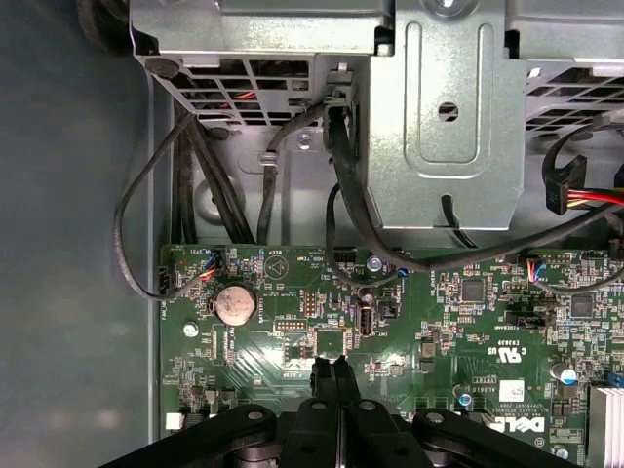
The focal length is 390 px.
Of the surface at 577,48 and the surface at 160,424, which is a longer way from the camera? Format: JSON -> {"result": "surface at 160,424"}
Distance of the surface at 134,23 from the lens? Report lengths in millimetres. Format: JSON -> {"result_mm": 116}
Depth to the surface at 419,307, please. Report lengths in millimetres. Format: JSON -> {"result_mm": 200}
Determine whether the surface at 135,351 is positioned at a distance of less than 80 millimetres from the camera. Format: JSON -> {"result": false}
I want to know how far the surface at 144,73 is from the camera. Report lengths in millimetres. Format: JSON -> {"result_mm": 182}
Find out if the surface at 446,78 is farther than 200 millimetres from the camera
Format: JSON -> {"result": false}
